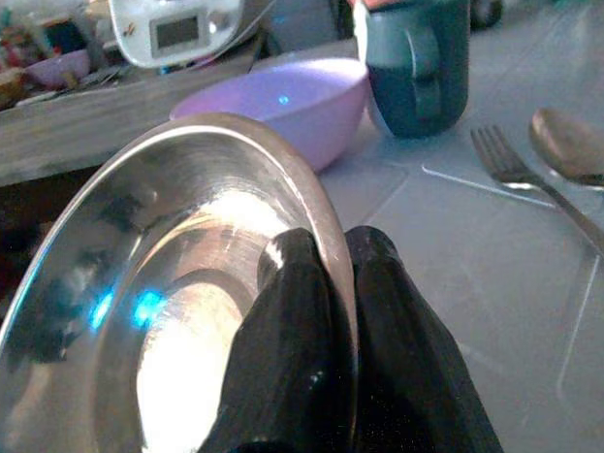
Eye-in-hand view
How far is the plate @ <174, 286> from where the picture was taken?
155 mm
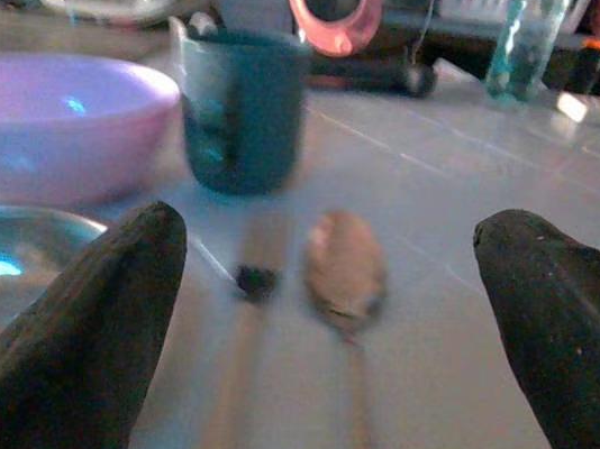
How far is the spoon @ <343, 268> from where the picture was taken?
216 mm
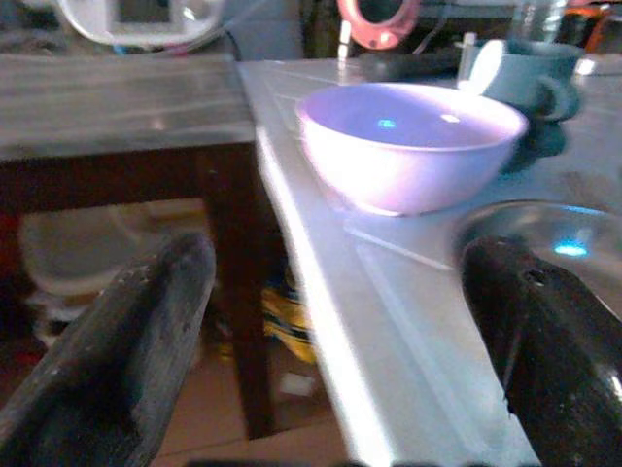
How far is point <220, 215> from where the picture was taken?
472 mm
